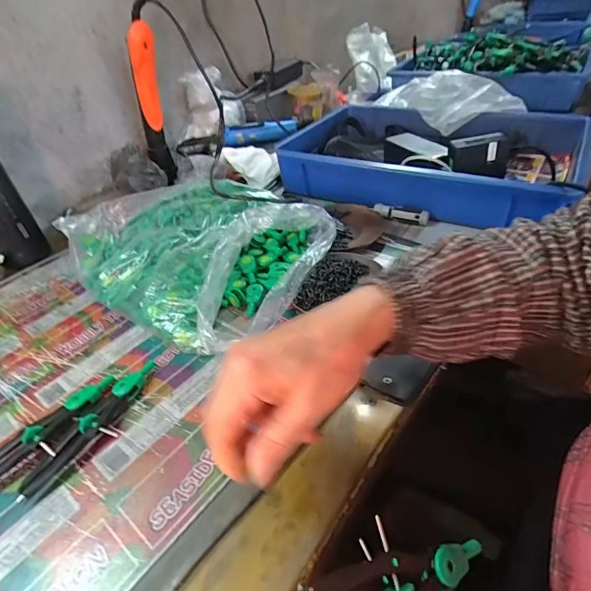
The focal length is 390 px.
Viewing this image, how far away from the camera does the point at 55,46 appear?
616 mm

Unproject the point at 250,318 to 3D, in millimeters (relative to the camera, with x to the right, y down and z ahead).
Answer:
(-49, 25, 428)

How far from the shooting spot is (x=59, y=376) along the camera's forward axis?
399 millimetres

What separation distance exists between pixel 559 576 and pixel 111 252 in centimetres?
58.7

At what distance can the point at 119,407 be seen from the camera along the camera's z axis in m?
0.35

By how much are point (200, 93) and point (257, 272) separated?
498mm

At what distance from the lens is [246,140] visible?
2.653ft

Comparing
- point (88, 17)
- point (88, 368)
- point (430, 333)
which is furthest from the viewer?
point (88, 17)

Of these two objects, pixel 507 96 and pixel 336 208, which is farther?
pixel 507 96

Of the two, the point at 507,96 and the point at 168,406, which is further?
the point at 507,96

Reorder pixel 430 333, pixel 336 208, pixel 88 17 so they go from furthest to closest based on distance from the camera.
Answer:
pixel 88 17 > pixel 336 208 > pixel 430 333

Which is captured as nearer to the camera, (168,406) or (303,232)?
(168,406)

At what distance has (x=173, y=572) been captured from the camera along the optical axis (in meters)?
0.25

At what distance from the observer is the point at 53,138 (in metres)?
0.65

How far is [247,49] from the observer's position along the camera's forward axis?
88.7 cm

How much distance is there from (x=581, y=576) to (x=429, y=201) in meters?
0.42

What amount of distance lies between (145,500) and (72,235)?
35.6cm

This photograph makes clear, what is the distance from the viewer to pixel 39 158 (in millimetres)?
635

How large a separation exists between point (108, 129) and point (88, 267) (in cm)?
34.0

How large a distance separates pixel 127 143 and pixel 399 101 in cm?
54.8

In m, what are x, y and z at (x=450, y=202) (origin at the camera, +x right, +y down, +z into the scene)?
(0.208, -0.125, 0.526)

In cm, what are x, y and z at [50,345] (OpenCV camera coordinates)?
(-27.4, 5.6, 43.8)

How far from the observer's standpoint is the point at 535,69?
2.915 ft
